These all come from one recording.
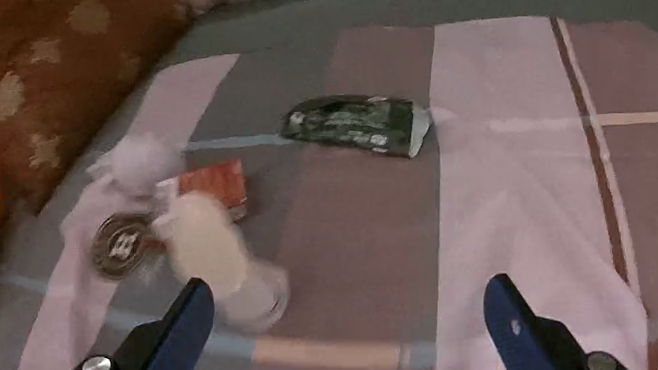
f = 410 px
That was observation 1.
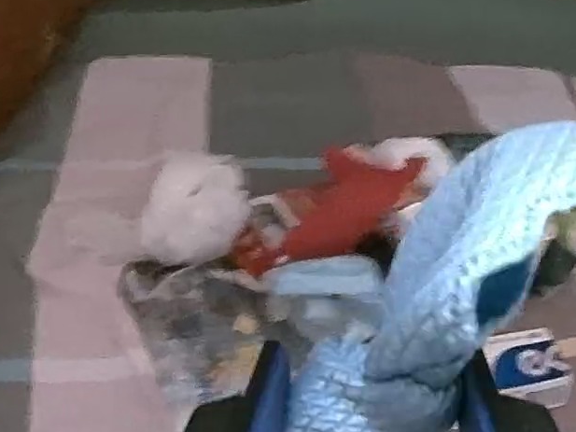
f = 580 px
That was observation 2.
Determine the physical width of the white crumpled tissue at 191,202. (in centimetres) 6.9 cm
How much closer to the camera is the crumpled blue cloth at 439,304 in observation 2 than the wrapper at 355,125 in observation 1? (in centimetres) 25.3 cm
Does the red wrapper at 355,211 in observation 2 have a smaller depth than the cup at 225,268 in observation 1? No
